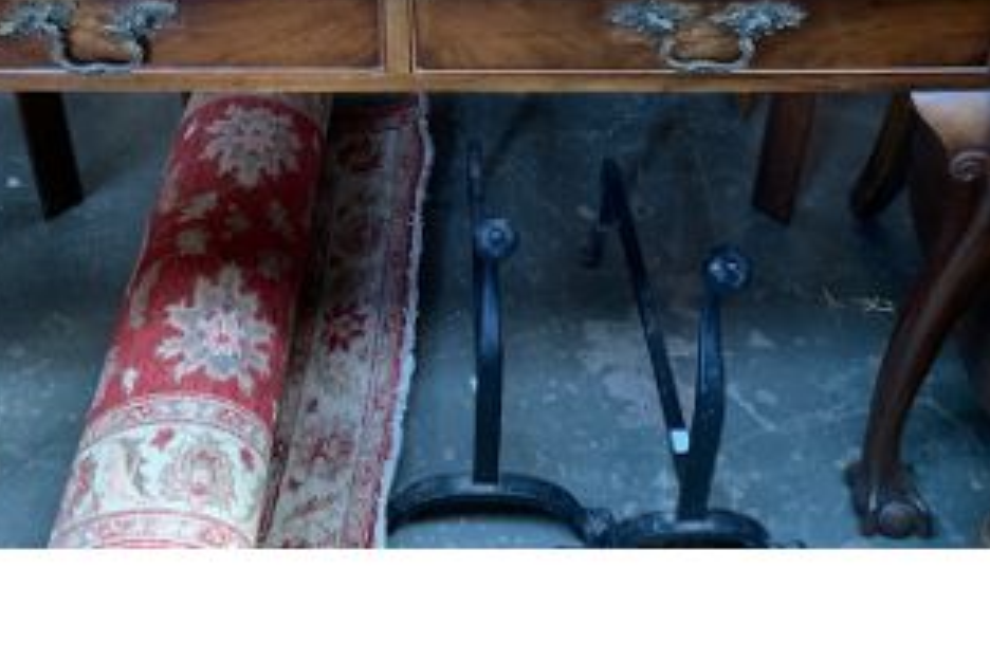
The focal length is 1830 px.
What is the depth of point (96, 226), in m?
2.333
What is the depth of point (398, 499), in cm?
191.5
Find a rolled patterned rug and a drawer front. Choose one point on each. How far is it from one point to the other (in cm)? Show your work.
Rolled patterned rug: pixel (201, 334), depth ~ 190.3 cm
Drawer front: pixel (712, 23), depth ~ 158.3 cm
Gap in the image plane ~ 57.1 cm
Depth gap = 190.3 - 158.3 = 32.0 cm
Straight-line distance = sqrt(gap in the image plane**2 + depth gap**2) = sqrt(57.1**2 + 32.0**2) = 65.5 cm
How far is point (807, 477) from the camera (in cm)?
197.9
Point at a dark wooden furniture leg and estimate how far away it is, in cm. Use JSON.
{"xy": [959, 255], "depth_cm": 170.2}
